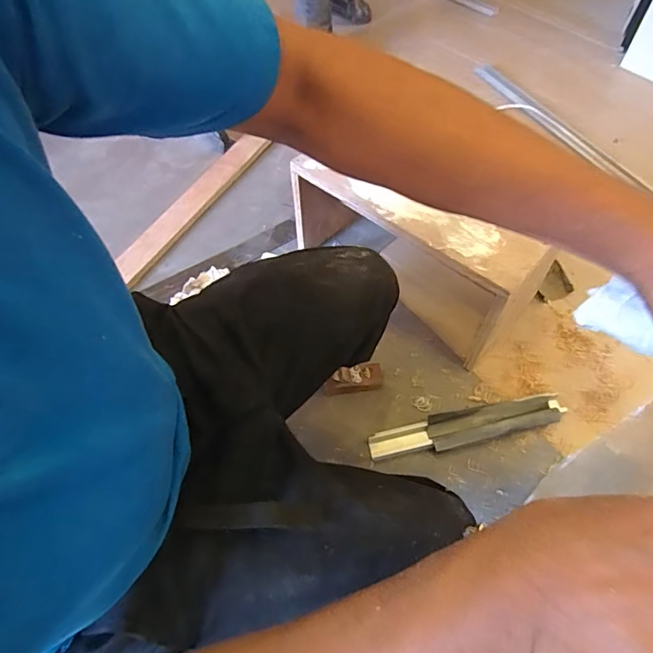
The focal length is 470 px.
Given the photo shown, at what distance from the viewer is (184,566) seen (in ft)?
1.32

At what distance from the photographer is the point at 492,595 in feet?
0.72

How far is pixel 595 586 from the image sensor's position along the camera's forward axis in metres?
0.21

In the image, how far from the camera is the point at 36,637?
25.9 cm

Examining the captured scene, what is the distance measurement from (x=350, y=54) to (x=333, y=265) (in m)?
0.34

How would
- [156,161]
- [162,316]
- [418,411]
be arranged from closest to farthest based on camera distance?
[162,316] → [418,411] → [156,161]

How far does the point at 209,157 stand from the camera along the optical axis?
1.19 metres

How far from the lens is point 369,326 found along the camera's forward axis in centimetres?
59.8

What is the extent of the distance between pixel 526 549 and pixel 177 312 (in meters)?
0.45

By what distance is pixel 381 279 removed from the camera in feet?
2.12

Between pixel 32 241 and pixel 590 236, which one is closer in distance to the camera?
pixel 32 241

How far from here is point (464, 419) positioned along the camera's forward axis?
32.22 inches

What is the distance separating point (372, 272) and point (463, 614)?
1.541ft

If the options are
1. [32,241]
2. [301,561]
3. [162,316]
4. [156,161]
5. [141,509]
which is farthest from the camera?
[156,161]

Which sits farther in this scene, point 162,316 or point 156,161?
point 156,161

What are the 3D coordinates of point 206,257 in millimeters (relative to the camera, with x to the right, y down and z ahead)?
(-260, -149, 1025)

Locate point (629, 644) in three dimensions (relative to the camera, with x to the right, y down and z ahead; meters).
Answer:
(0.128, 0.134, 0.199)

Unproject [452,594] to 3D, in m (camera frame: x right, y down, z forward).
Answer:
(0.059, 0.126, 0.223)

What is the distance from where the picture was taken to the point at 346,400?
845 mm

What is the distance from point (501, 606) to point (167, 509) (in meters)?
0.30

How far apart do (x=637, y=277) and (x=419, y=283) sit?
0.72 meters

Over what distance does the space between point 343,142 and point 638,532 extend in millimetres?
276
